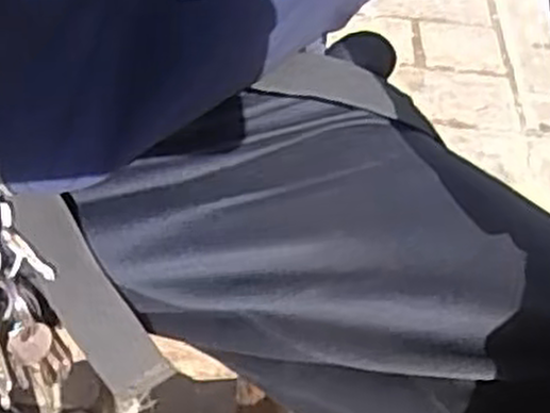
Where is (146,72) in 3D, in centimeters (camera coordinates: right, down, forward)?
(-3.9, -4.0, 24.4)

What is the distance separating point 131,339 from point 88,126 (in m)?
0.187

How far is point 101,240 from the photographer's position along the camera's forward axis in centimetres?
40.0

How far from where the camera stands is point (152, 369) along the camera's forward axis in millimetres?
432

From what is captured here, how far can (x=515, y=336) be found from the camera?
1.079 ft

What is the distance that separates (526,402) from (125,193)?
21.3cm

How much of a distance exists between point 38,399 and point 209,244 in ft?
1.657

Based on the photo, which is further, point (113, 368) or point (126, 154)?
point (113, 368)

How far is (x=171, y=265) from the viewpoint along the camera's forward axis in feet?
1.288

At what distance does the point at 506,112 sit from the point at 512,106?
16mm

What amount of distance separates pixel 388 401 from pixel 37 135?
0.615 feet

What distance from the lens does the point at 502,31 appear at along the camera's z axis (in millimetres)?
1441

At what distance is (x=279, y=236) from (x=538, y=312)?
11.9 centimetres

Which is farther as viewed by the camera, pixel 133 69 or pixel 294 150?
pixel 294 150

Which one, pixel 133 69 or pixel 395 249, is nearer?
pixel 133 69

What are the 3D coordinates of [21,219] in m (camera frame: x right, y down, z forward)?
(-0.124, 0.007, 0.397)

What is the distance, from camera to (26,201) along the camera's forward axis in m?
0.397

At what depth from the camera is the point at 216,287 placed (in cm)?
38.2

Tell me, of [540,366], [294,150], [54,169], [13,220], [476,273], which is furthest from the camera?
[294,150]

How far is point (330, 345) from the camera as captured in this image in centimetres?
36.2

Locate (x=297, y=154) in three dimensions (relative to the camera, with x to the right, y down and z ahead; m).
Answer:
(0.011, -0.027, 0.435)

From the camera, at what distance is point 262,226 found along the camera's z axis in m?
0.399

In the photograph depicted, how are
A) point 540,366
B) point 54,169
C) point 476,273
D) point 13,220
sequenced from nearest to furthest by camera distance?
point 54,169 < point 540,366 < point 476,273 < point 13,220
